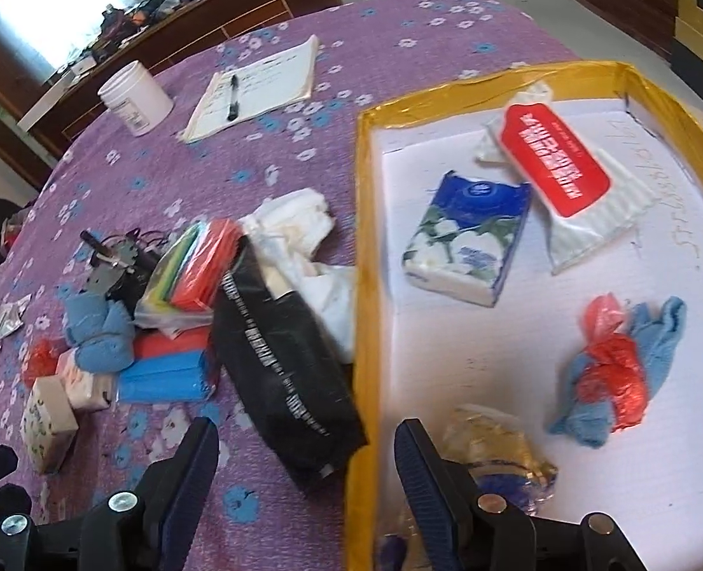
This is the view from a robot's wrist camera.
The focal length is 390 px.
What's the spatial distance between point column 473, row 270 and the blue tissue pack seen at column 468, row 234 (inches)? Write 'none' for anything that's not in the picture.
Answer:
The distance is about 0.8 inches.
Which object, the red bag seen at column 616, row 375 or point column 223, row 336, has more distance to the camera? Write 'none' for anything that's not in the picture.
Answer:
Point column 223, row 336, I'd say.
